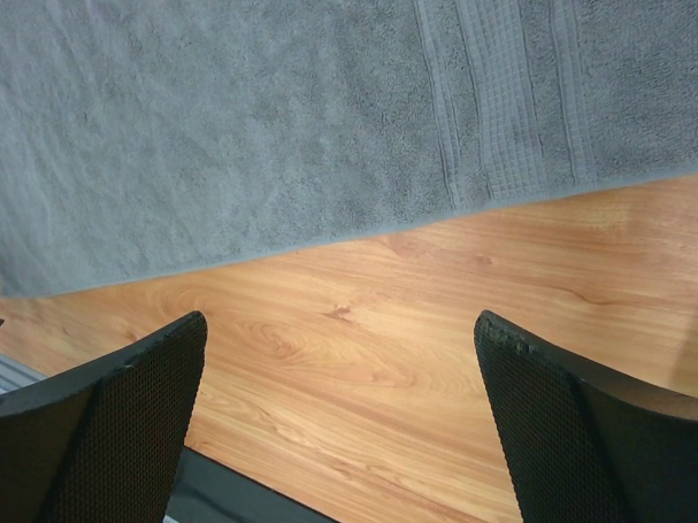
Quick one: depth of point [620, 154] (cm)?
about 20.9 cm

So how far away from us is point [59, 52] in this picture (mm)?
about 376 mm

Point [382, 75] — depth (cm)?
about 25.2 cm

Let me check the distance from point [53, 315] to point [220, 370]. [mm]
about 270 mm

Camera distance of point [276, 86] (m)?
about 0.286 m

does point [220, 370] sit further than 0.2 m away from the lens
yep

